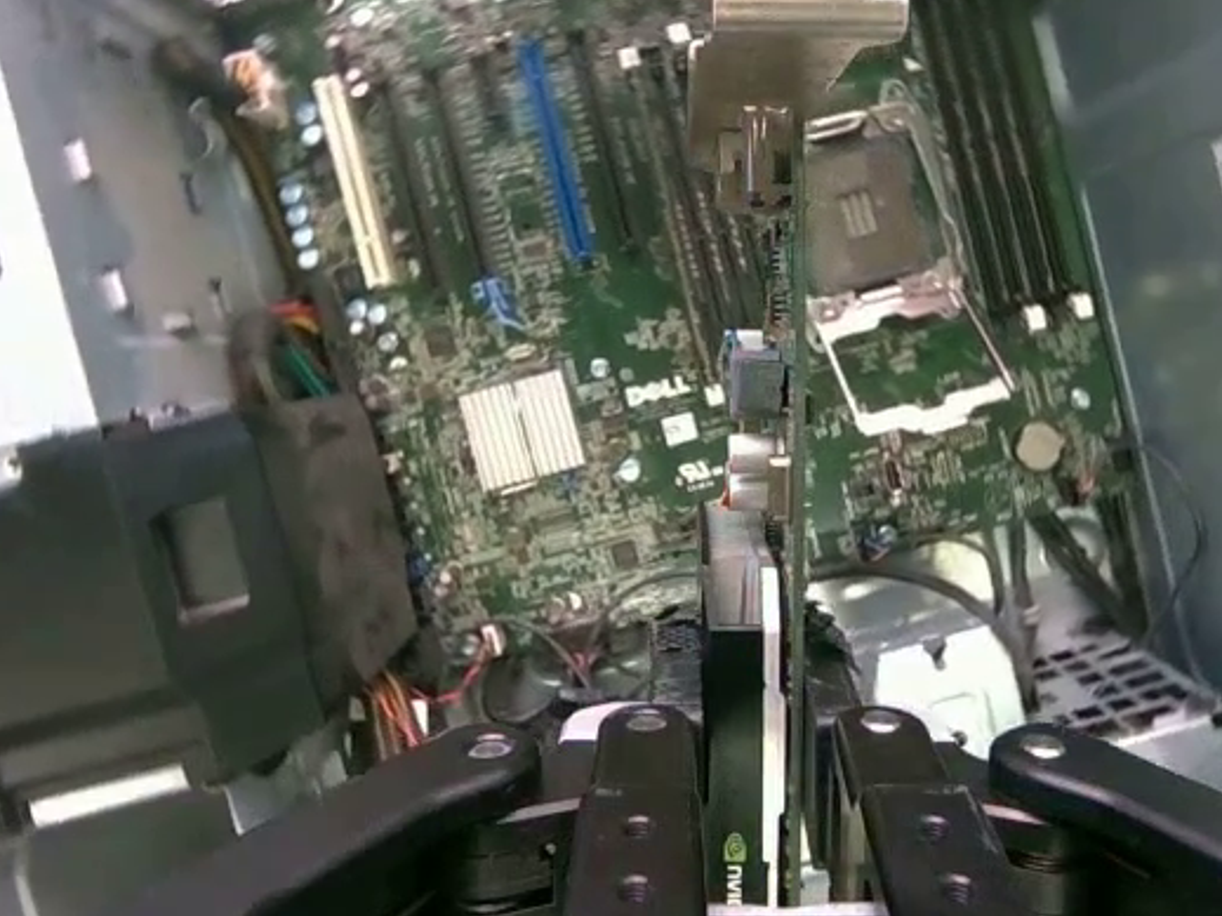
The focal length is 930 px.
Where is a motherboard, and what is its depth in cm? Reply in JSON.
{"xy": [497, 196], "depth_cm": 38.5}
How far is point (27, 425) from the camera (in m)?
0.240
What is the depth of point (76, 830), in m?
0.256
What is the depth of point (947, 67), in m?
0.389
